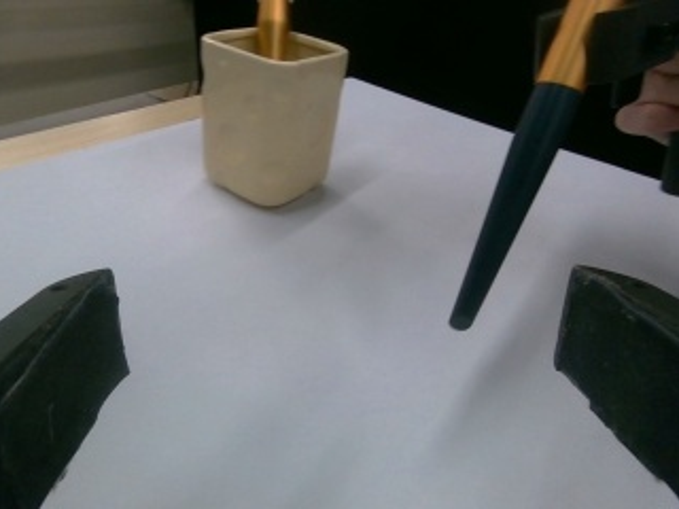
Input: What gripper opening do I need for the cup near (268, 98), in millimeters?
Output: 93 millimeters, roughly.
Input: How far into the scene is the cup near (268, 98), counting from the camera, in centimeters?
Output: Around 29.0 centimeters.
